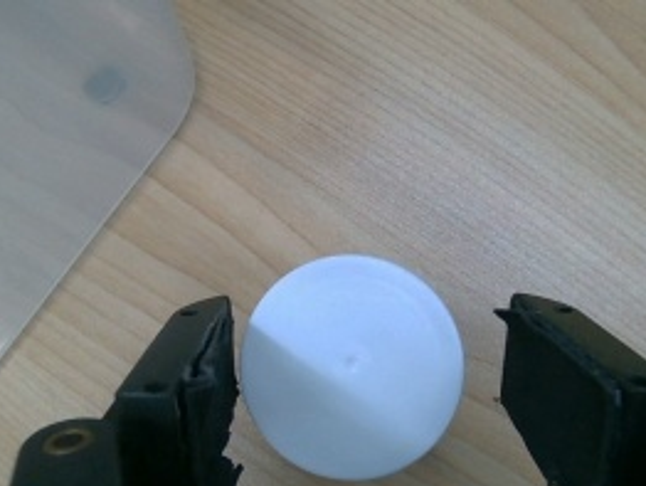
The white ball measures 3.9cm across.
